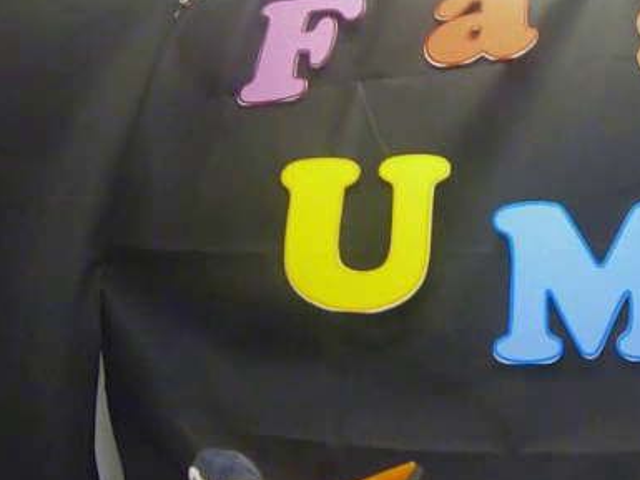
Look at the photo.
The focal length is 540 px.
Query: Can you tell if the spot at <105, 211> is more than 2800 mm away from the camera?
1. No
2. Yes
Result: 1.
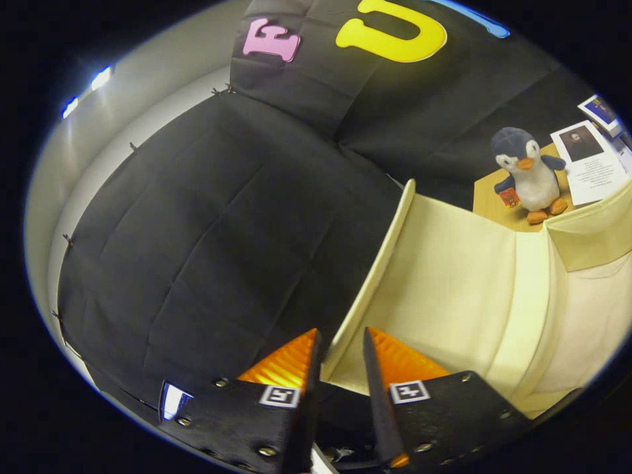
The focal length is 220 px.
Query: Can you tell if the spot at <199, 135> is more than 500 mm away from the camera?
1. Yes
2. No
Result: 1.
